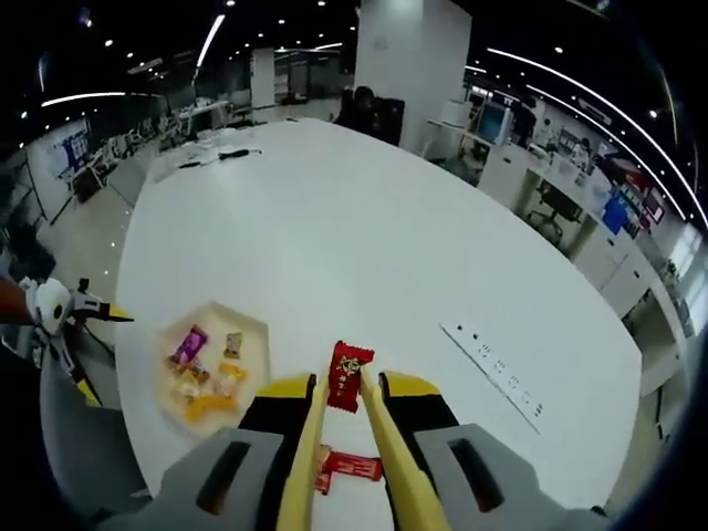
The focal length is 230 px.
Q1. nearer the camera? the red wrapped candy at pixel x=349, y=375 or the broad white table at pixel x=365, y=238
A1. red wrapped candy

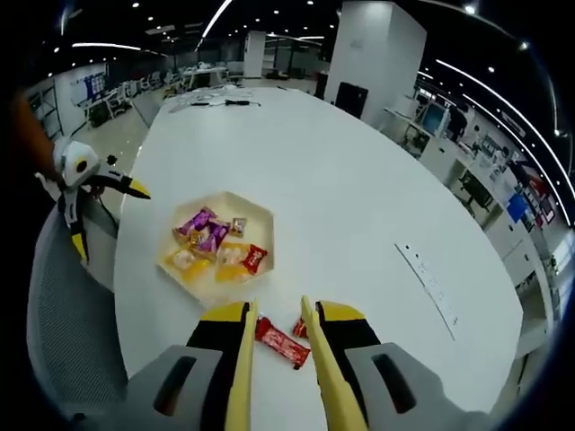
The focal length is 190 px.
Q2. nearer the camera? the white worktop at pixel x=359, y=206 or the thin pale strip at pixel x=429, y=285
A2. thin pale strip

